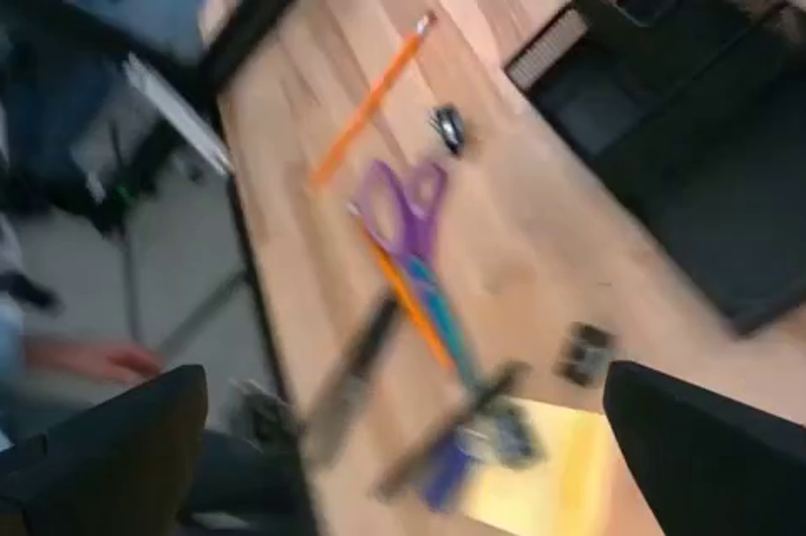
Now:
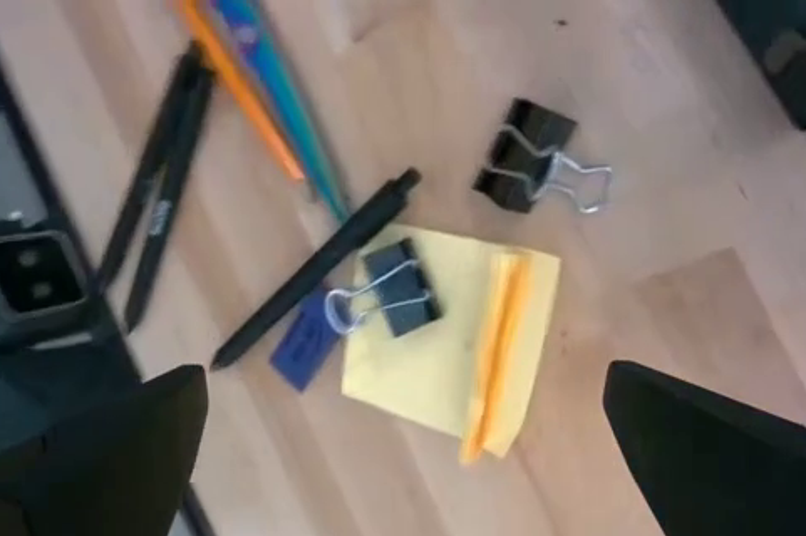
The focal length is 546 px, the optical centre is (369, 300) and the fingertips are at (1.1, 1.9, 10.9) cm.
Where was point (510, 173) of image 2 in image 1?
[581, 363]
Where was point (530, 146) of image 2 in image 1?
[592, 348]
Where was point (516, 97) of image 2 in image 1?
[583, 324]
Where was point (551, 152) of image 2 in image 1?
[604, 352]
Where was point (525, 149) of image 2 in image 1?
[588, 350]
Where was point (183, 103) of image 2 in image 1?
[380, 322]
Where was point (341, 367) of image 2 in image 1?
[466, 497]
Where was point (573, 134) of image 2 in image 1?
[616, 341]
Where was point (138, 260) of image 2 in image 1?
[332, 420]
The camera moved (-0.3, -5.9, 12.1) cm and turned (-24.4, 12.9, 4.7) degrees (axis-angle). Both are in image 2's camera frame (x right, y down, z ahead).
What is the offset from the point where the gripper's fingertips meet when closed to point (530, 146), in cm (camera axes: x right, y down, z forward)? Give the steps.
Same point in image 1: (592, 348)
Lens distortion: small
Without the rotation = (592, 348) rotated by (24.4, -12.9, -4.7) degrees = (459, 98)
Disparity in x = 459 − 530 = -71 px
Pixels from centre = 459 − 369 = 90 px
Depth = (focal length × move right − pixels from centre × move ahead) / disparity = (546 × (-0.3) − 90 × 12.1) / (-71) = (-163.8 − 1089) / (-71) = -1252.8 / (-71) = 17.6 cm
Right of the camera = (x − centre x) × depth / focal length = (530 − 369) × 17.6 / 546 = 5.2 cm
Down from the camera = (y − centre y) × depth / focal length = (146 − 300) × 17.6 / 546 = -5.0 cm
Offset = (right, down, depth) − fingertips = (5.2, -5.0, 17.6) − (1.1, 1.9, 10.9) = (4.1, -6.9, 6.7) cm
Would closing now pinch that exact spot? no
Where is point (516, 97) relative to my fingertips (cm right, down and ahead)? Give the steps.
Same point in image 1: (583, 324)
Lens distortion: small
Without the rotation = (583, 324) rotated by (24.4, -12.9, -4.7) degrees = (452, 72)
Disparity in x = 452 − 516 = -64 px
Pixels from centre = 452 − 369 = 83 px
Depth = (focal length × move right − pixels from centre × move ahead) / disparity = (546 × (-0.3) − 83 × 12.1) / (-64) = (-163.8 − 1004.3) / (-64) = -1168.1 / (-64) = 18.3 cm
Right of the camera = (x − centre x) × depth / focal length = (516 − 369) × 18.3 / 546 = 4.9 cm
Down from the camera = (y − centre y) × depth / focal length = (97 − 300) × 18.3 / 546 = -6.8 cm
Offset = (right, down, depth) − fingertips = (4.9, -6.8, 18.3) − (1.1, 1.9, 10.9) = (3.8, -8.7, 7.4) cm
Would closing now pinch that exact spot? no
